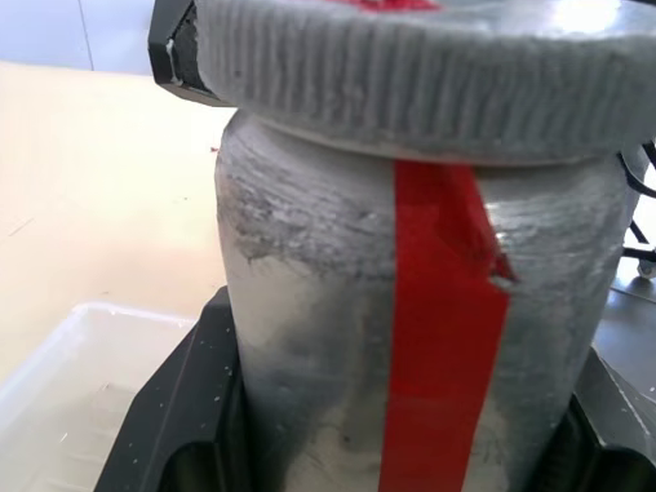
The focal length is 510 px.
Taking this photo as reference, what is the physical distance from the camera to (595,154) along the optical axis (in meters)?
0.05

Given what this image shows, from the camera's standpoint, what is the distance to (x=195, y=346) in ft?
0.23

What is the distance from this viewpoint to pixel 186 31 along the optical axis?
0.08 m

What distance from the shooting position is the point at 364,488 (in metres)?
0.06

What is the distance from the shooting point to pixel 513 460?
0.06 meters

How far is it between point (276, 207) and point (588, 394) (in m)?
0.04

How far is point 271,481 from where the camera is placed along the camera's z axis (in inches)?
2.70

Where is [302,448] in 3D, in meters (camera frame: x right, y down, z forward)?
(-0.003, 0.025, 0.062)

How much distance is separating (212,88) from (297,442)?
43mm

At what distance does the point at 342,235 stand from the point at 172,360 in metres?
0.03

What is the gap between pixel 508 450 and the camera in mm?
59

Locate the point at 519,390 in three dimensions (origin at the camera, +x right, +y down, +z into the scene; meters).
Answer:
(0.021, 0.016, 0.056)

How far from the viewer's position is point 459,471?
0.06m

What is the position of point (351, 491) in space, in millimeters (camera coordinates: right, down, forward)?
(3, 31, 62)

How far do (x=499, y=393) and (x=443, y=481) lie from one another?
0.01 m

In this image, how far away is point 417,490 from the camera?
0.199ft
